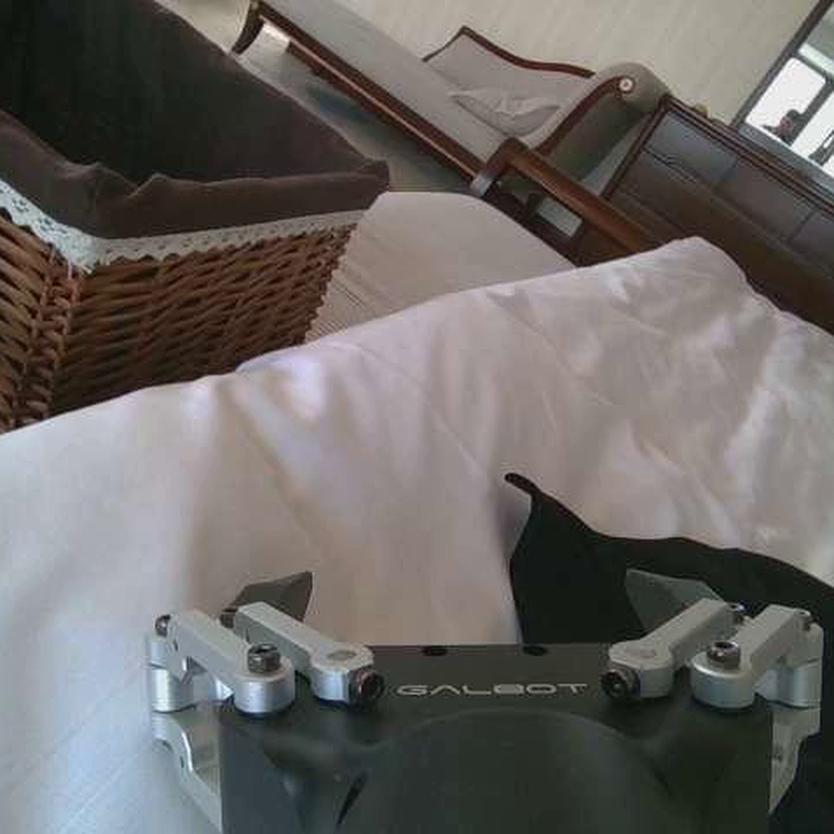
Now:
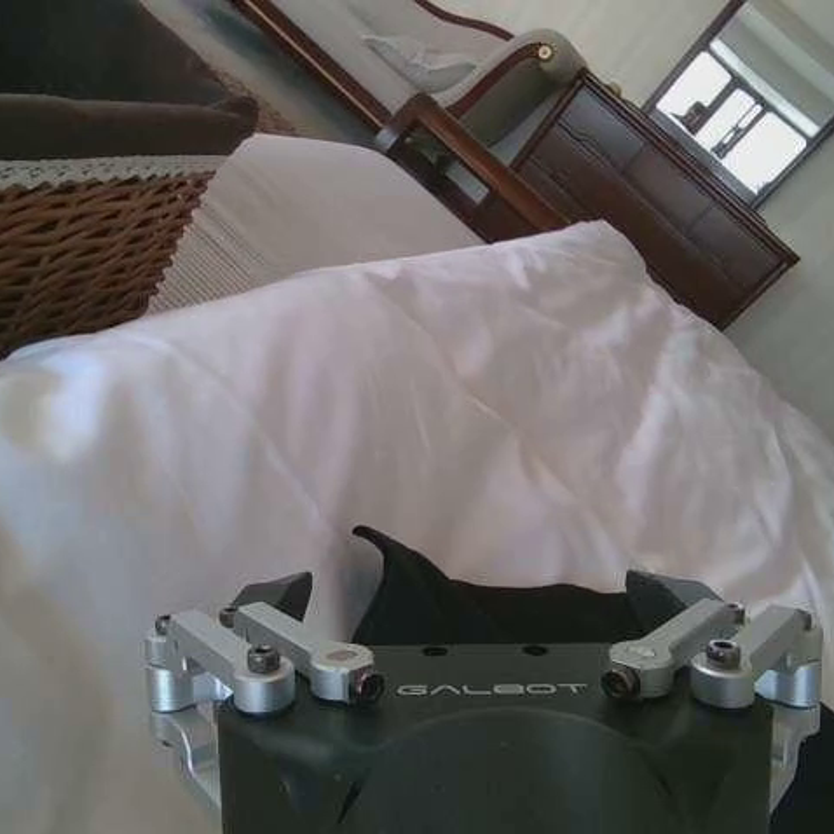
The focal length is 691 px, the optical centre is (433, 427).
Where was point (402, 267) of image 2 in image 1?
[516, 288]
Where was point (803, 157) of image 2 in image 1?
out of view
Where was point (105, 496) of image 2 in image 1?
[336, 445]
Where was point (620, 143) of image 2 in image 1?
[710, 162]
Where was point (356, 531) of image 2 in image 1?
[509, 478]
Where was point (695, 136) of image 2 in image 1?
[791, 145]
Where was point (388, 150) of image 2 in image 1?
[483, 195]
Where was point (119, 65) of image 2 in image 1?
[278, 148]
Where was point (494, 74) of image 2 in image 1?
[578, 111]
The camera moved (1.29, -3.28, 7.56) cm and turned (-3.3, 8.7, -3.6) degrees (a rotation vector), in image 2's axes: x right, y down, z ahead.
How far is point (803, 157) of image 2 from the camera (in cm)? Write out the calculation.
Same point in image 1: out of view, so can't triangulate
Estimated depth ≈ 287.4 cm
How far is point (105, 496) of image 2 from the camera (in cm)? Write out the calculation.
Same point in image 1: (336, 445)
Lens distortion: small
With the camera's turn undone = (336, 445) rotated by (3.3, -8.7, 3.6) degrees = (226, 395)
Shift in x = 226 − 105 = 121 px
Pixels from centre = 226 − 433 = -207 px
Depth = (focal length × move right − pixels from centre × move ahead) ÷ shift = (691 × 1.29 − (-207) × 7.56) ÷ 121 = (891.39 − (-1564.92)) ÷ 121 = 2456.31 ÷ 121 = 20.3 cm
